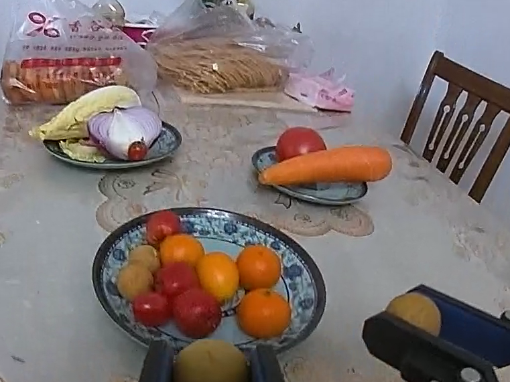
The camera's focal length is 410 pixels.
Operator: Sweeping your gaze from the left side of the picture, which of the onion or the carrot would you notice earlier?
Robot: the onion
Operator: Would it be wrong to say the onion is in the left half of the picture?
Robot: no
Operator: After mirroring the image horizontally, which of the two has the larger x coordinate, the carrot or the yellow-brown round fruit at (210, 374)?
Robot: the yellow-brown round fruit
Operator: If this photo were flipped upside down, would the yellow-brown round fruit at (210, 374) appear above the carrot?
Robot: yes
Operator: Which way should the wrist shift in the image, left or right, to go from hovering above the yellow-brown round fruit at (210, 374) to hovering above the red tomato at (296, 142)?
Robot: right
Operator: At a constant speed, which of the yellow-brown round fruit at (210, 374) or the carrot would the camera reach later if heading straight for it?
Robot: the carrot
